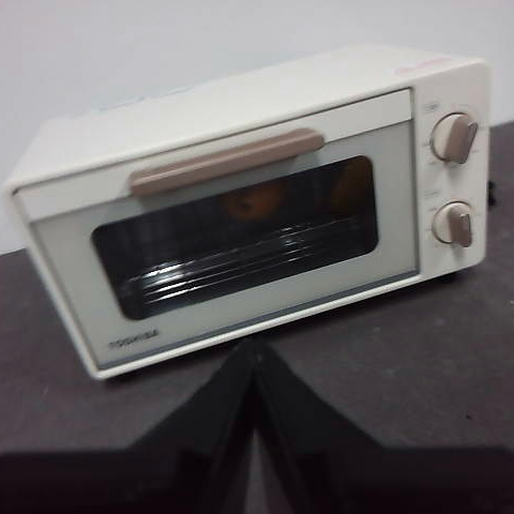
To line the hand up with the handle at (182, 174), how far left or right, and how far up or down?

left 48mm; up 10mm

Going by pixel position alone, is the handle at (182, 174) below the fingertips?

no

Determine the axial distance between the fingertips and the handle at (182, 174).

217mm

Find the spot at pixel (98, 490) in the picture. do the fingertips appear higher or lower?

higher

